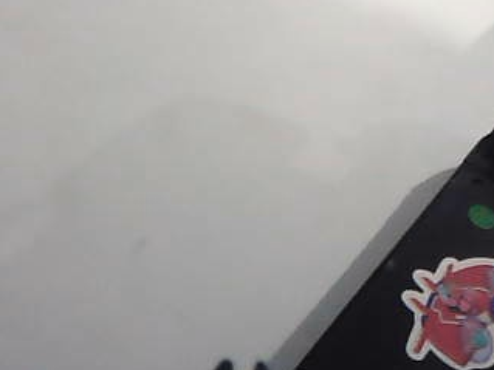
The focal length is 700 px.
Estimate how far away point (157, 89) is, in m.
0.286
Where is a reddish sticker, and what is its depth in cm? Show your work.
Pixel: (468, 299)
Opposite edges: (458, 369), (461, 260)
Span in the image = √((461 - 458)² + (369 - 260)²) = 109 px
True span ≈ 3.7 cm
Depth = focal length × true span / span in the image = 700 × 3.7 / 109 = 23.8 cm
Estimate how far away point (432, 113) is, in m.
0.321
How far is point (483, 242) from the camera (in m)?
0.249
